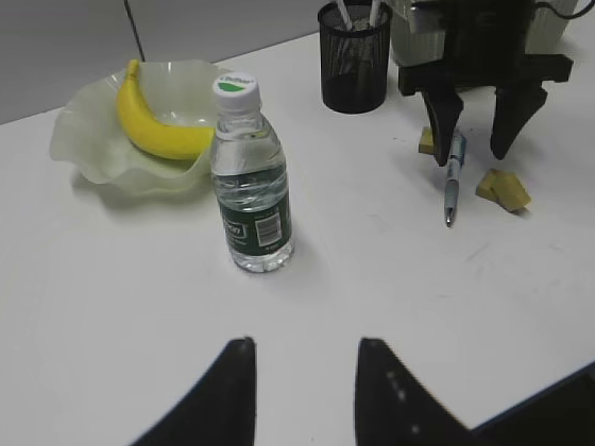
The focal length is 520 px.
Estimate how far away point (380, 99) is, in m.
0.61
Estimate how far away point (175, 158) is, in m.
0.55
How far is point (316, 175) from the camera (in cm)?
53.9
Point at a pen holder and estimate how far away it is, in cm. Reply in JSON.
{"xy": [354, 58], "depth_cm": 56.4}
